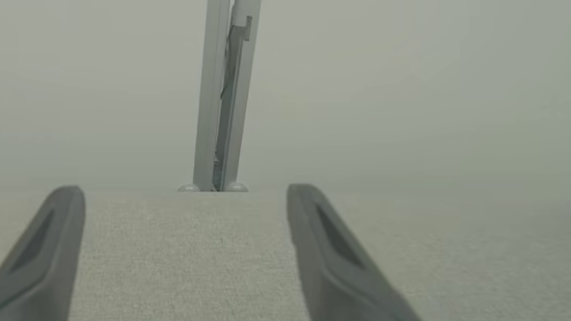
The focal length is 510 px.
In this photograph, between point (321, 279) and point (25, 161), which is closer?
point (321, 279)

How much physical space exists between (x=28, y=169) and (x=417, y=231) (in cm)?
50.8

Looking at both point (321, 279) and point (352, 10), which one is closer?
point (321, 279)

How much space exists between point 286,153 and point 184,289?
0.46 meters

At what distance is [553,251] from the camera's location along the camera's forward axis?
0.48 metres

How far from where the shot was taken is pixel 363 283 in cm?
8.1

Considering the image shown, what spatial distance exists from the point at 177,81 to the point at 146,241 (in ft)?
1.11

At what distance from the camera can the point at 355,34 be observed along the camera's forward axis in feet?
2.40

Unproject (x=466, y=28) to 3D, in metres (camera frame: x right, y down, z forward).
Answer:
(0.252, -0.187, 0.768)

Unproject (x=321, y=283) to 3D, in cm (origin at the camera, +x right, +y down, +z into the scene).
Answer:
(0.5, 1.9, 8.5)

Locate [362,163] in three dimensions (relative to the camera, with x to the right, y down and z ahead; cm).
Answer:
(11.5, 0.5, 82.6)

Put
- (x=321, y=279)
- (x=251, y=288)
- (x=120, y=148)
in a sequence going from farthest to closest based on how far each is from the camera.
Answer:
(x=120, y=148) → (x=251, y=288) → (x=321, y=279)

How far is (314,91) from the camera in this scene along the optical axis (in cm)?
75.5

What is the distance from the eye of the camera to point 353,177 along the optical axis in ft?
2.73

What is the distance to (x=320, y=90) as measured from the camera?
75.7 cm

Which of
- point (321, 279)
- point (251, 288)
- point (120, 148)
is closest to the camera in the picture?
point (321, 279)

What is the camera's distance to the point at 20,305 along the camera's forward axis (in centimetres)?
6.9

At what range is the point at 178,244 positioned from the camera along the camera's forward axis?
15.60 inches

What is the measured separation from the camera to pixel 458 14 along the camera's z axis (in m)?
0.76

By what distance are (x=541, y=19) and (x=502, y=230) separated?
1.386ft

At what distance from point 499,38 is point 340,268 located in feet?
2.58

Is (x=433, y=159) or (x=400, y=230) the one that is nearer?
(x=400, y=230)

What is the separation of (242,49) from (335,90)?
0.15 metres
